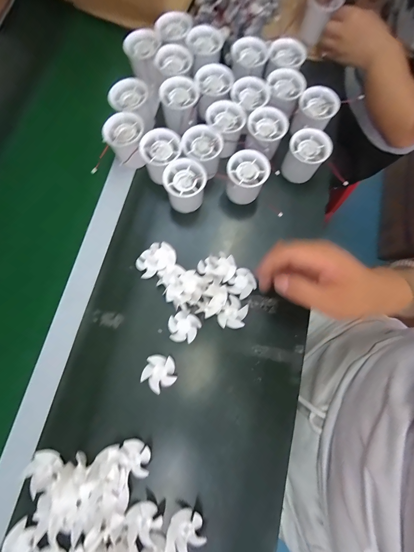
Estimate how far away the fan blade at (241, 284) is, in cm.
34.4
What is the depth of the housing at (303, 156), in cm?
38.0
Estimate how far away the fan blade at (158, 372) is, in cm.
31.5
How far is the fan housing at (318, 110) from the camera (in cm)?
38.7
